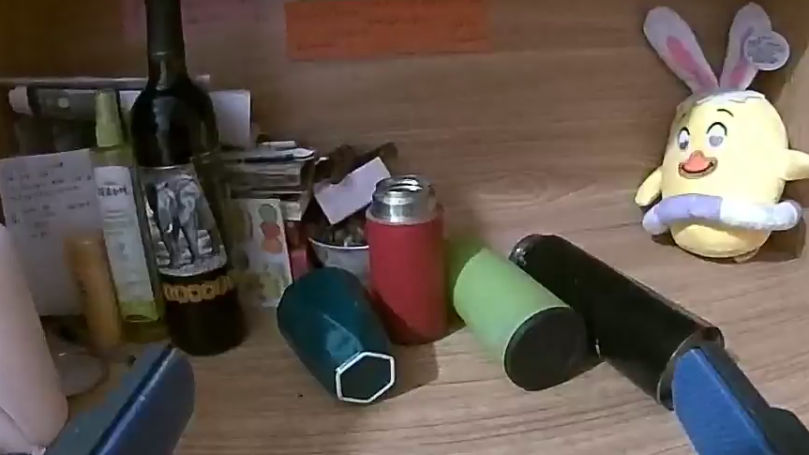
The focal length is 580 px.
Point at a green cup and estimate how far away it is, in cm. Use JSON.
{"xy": [540, 341], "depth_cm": 37.0}
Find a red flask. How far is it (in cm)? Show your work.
Position in the image: (405, 218)
Edges: (369, 261), (444, 259)
Size in the image = sqrt((444 - 369)^2 + (261 - 259)^2) = 75 px
Actual size ≈ 5.6 cm
Distance from the camera = focal length * actual size / size in the image = 580 * 5.6 / 75 = 43.3 cm
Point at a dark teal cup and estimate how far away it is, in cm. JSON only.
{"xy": [327, 320], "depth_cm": 37.8}
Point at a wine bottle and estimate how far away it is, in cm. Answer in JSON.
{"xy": [176, 142], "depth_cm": 38.5}
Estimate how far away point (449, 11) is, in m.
0.57
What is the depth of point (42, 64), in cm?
46.5
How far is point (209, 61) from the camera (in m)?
0.55
